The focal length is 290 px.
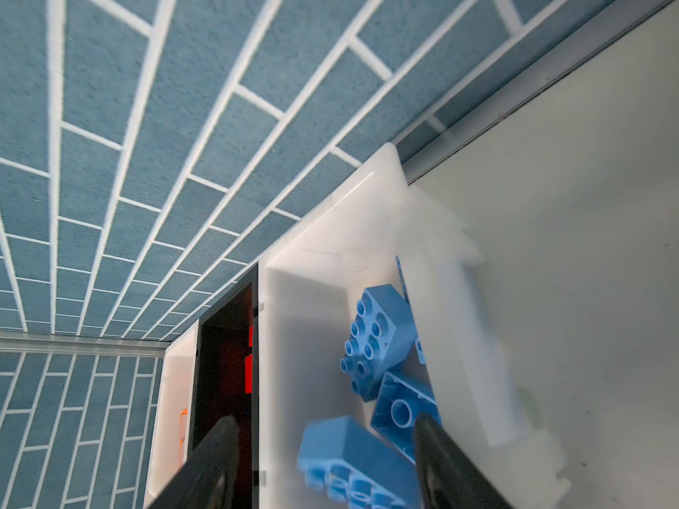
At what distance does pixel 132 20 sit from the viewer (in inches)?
5.80

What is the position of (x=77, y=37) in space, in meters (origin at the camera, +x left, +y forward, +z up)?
(0.143, 0.149, 0.110)

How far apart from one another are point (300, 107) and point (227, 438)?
193 mm

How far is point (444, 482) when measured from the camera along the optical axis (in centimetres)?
7.2

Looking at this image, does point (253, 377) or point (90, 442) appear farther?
point (90, 442)

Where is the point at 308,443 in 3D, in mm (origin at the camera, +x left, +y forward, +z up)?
(15, 131, -83)

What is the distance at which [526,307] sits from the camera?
0.153 metres

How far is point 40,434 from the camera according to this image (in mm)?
505

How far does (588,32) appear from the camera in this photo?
0.596ft

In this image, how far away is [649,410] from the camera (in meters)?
0.116

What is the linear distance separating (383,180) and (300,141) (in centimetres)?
11.6

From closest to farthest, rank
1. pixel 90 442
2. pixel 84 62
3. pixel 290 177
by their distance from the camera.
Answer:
pixel 84 62 → pixel 290 177 → pixel 90 442

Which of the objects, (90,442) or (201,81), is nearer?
(201,81)

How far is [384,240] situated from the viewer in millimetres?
185

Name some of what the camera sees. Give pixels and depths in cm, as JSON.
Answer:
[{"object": "white bin", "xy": [325, 247], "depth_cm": 18.5}]

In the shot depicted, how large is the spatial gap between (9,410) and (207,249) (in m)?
0.564

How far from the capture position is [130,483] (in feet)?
1.856

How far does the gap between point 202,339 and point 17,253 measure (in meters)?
0.253
